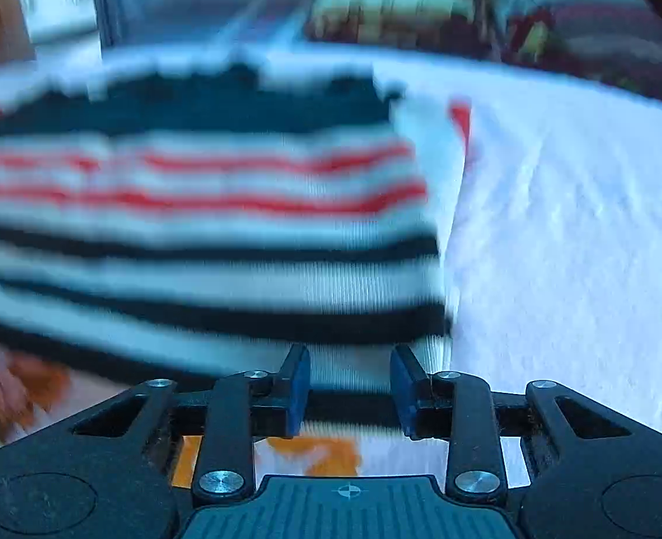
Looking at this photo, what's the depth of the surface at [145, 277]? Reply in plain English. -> Its depth is about 0.20 meters.
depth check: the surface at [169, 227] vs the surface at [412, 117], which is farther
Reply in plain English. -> Looks like the surface at [412, 117].
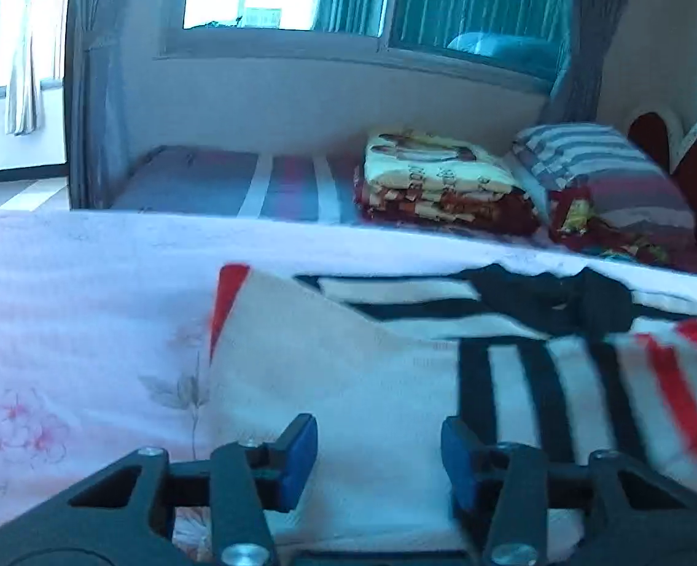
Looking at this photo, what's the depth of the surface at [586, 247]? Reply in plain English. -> Its depth is about 1.15 meters.
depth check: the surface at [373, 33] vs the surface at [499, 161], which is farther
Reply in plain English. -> Looks like the surface at [373, 33].
